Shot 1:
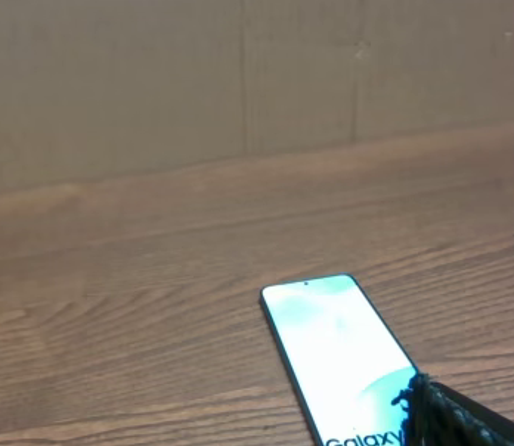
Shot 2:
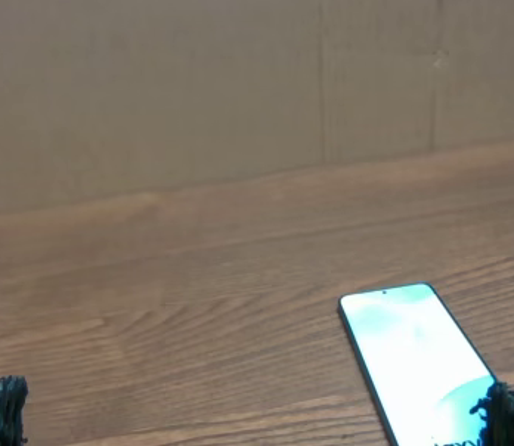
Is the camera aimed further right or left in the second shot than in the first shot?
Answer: left
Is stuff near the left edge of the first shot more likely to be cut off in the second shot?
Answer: no
